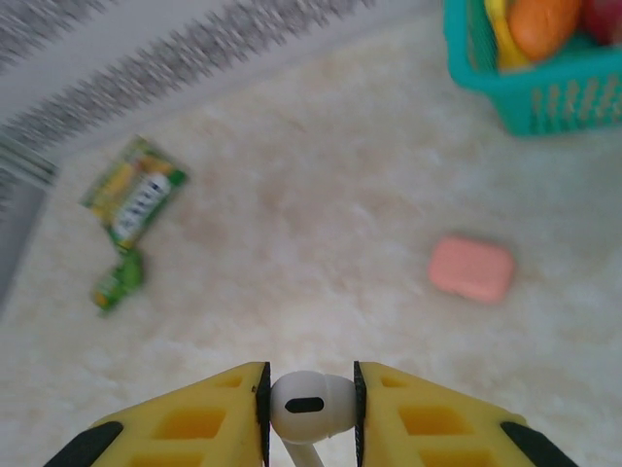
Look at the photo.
Prompt: In camera depth, does carrying the earbud at column 312, row 404 to the green snack packet at column 137, row 187 take it farther from the lens or closer to the lens?
Response: Farther

Prompt: hey, in this photo is the earbud at column 312, row 404 on the left or right side of the green snack packet at column 137, row 187?
Response: Right

Prompt: Looking at the gripper camera image, is the earbud at column 312, row 404 narrower than 4.6 cm? (Y/N)
Response: Y

Prompt: in the photo, does the earbud at column 312, row 404 have to go down or up to get to the green snack packet at column 137, row 187?
Response: Up

